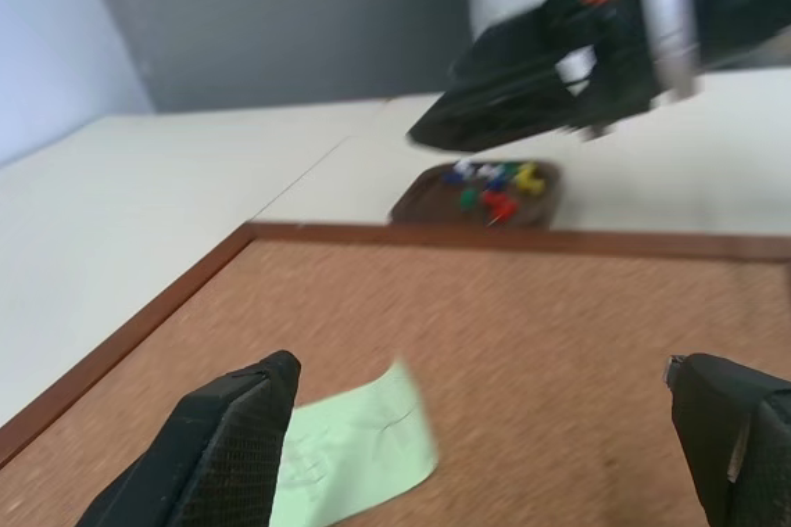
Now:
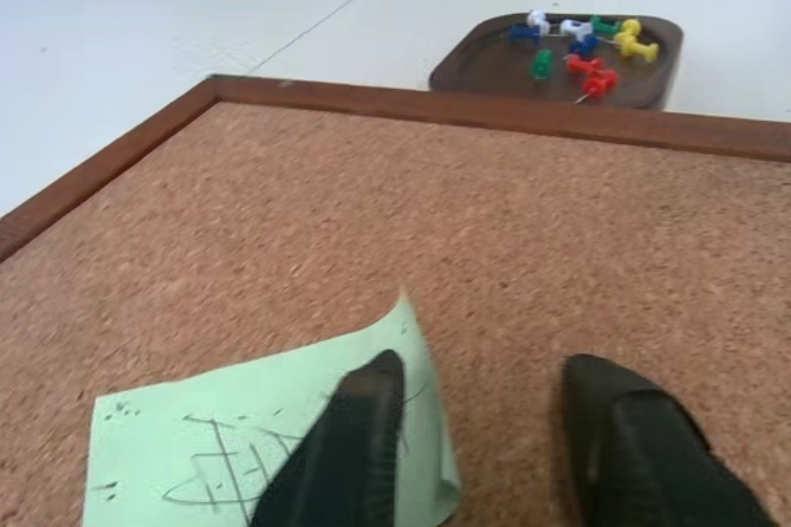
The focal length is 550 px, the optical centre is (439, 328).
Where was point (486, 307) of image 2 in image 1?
[449, 362]
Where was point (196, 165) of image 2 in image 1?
[244, 287]
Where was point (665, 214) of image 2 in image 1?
[561, 296]
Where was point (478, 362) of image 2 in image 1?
[445, 394]
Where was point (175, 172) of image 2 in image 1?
[230, 293]
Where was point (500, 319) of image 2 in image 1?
[458, 368]
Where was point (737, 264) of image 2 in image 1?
[602, 323]
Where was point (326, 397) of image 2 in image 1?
[354, 422]
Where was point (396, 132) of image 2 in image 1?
[383, 255]
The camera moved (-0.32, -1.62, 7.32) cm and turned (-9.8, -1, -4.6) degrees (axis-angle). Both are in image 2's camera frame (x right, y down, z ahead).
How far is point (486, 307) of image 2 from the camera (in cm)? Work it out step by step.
Same point in image 1: (449, 362)
Lens distortion: small
Without the rotation = (449, 362) rotated by (9.8, 1, 4.6) degrees = (460, 269)
Parallax in y = 269 − 307 = -38 px
Pixels from centre = 269 − 328 = -59 px
Depth = (focal length × move down − pixels from centre × move ahead) ÷ parallax = (550 × (-1.62) − (-59) × 7.32) ÷ (-38) = (-891 − (-431.88)) ÷ (-38) = -459.12 ÷ (-38) = 12.1 cm
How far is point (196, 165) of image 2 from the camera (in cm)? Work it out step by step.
Same point in image 1: (244, 287)
Lens distortion: small
Without the rotation = (244, 287) rotated by (9.8, 1, 4.6) degrees = (257, 175)
Parallax in x = 257 − 196 = 61 px
Pixels from centre = 257 − 439 = -182 px
Depth = (focal length × move right − pixels from centre × move ahead) ÷ parallax = (550 × (-0.32) − (-182) × 7.32) ÷ 61 = (-176 − (-1332.24)) ÷ 61 = 1156.24 ÷ 61 = 19.0 cm
